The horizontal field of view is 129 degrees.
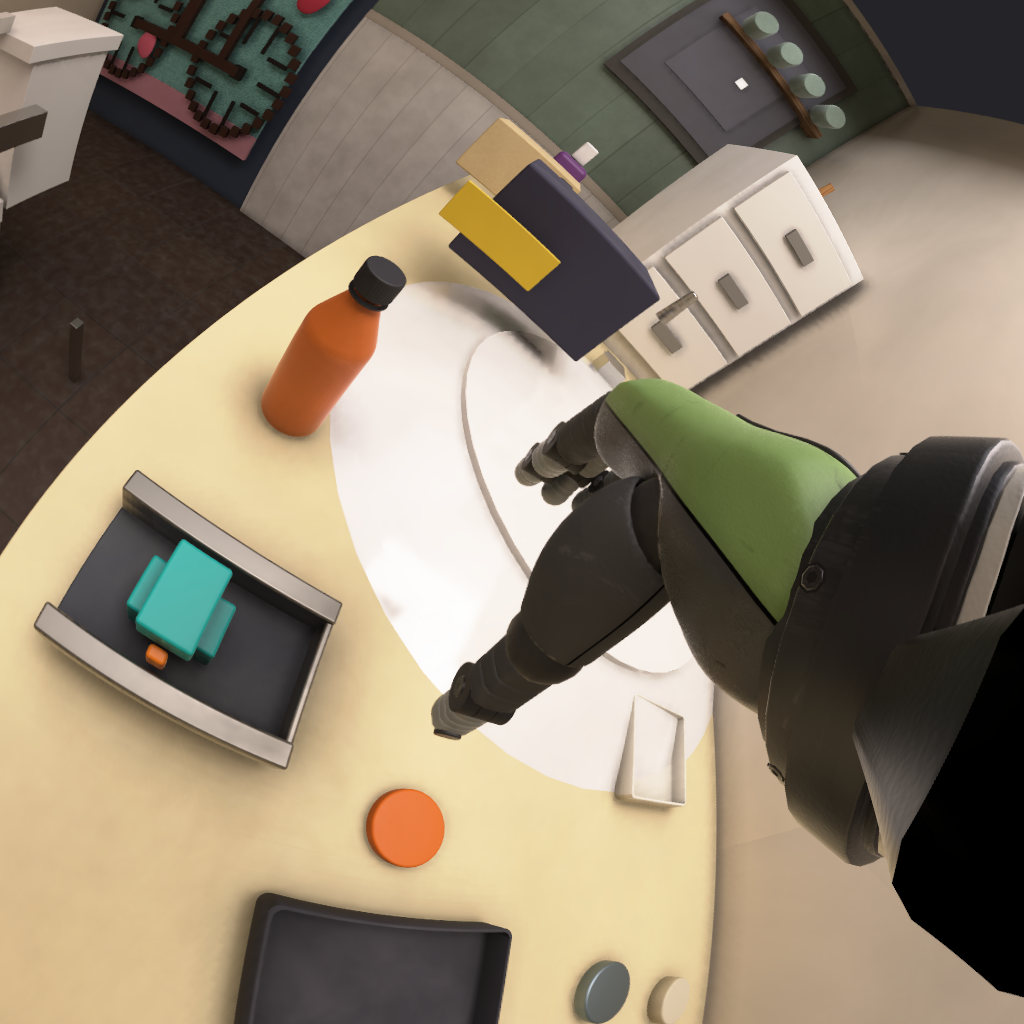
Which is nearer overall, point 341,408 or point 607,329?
point 341,408

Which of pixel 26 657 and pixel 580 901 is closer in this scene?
pixel 26 657

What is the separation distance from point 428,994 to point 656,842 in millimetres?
292

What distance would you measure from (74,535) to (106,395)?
3.964ft

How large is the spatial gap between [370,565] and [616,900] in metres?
0.371

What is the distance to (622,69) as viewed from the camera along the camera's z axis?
3.341 ft

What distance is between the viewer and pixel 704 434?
0.081 meters

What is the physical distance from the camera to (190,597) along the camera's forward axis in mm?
162

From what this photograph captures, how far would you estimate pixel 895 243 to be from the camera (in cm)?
67.7

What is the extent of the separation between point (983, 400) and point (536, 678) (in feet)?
2.665

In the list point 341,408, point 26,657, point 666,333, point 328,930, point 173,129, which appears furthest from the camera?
point 173,129

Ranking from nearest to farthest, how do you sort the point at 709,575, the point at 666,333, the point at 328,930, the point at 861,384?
the point at 709,575
the point at 328,930
the point at 861,384
the point at 666,333

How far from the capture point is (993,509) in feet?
0.095

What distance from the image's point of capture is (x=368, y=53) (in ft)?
3.395

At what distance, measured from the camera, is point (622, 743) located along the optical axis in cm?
39.1

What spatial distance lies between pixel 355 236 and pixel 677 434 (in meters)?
0.554

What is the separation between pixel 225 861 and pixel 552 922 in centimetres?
24.9

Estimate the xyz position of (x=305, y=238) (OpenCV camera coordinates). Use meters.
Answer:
(-0.927, -1.228, 1.650)

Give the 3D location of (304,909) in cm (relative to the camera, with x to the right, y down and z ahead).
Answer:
(-10.1, 19.4, 14.6)

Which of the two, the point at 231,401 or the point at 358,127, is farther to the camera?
the point at 358,127

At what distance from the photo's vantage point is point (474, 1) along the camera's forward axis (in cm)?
87.5

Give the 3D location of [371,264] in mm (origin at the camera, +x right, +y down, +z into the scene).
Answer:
(-78, -137, 220)

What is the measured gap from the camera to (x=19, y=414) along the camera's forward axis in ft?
2.196
